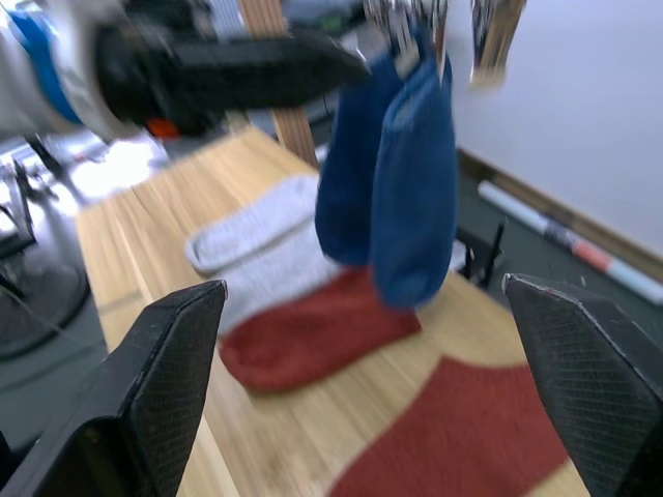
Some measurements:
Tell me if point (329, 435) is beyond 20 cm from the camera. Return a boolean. true
